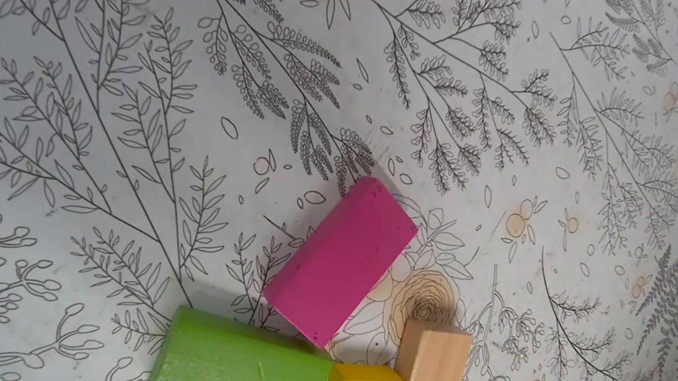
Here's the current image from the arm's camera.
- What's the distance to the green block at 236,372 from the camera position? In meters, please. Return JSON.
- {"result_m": 0.144}
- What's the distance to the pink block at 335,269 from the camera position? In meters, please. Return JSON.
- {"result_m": 0.155}
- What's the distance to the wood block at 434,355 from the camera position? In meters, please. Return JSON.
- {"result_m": 0.180}
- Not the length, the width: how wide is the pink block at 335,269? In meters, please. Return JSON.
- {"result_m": 0.031}
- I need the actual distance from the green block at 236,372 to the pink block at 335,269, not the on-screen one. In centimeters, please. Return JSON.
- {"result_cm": 5.0}
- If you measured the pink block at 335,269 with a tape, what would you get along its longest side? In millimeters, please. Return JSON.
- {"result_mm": 60}
